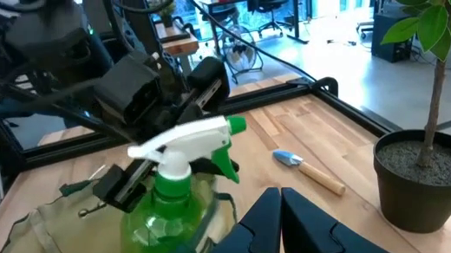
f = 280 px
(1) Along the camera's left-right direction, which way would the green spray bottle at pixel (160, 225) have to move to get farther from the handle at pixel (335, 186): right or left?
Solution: left
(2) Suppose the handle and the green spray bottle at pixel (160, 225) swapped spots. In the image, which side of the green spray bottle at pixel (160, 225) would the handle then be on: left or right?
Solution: left
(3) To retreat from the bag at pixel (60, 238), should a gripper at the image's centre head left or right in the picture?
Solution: right
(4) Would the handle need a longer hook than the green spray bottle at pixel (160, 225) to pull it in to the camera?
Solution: yes
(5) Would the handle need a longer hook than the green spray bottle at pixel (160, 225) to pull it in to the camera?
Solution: yes
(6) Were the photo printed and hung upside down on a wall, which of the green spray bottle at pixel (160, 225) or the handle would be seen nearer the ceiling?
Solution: the green spray bottle
